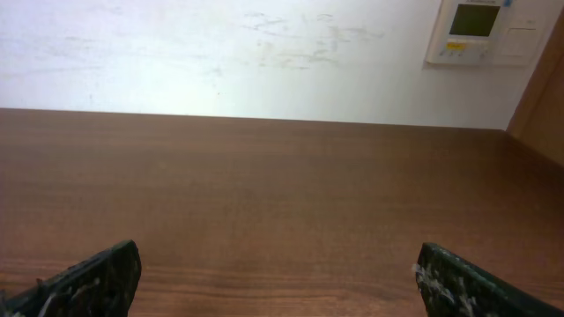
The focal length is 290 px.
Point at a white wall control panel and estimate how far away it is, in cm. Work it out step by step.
Position in the image: (480, 32)
Endpoints: (434, 32), (539, 32)
Span in the image = 539 - 434 = 105 px
Physical span ≈ 19.6 cm
Distance = focal length × physical span / span in the image = 290 × 19.6 / 105 = 54.1 cm
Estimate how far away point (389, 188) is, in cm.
42.4
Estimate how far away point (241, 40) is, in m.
0.540
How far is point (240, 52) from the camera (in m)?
0.551
